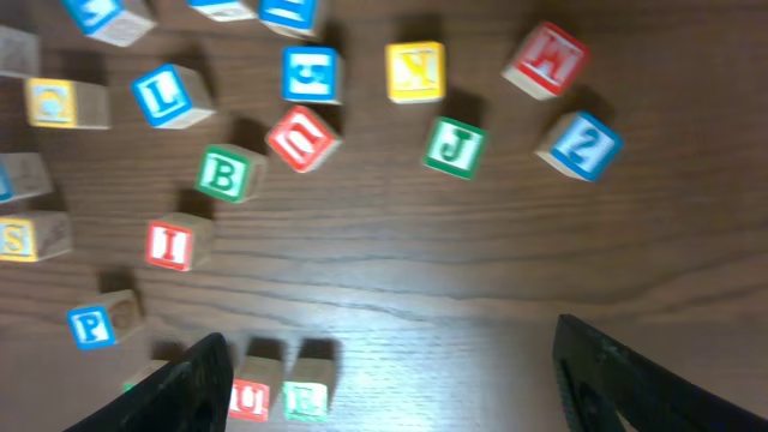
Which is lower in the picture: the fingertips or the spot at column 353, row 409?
the spot at column 353, row 409
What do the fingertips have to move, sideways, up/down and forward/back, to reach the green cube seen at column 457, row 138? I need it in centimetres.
4.4 cm right, then 1.7 cm up, then 15.3 cm forward
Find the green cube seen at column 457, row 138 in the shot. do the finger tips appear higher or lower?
lower
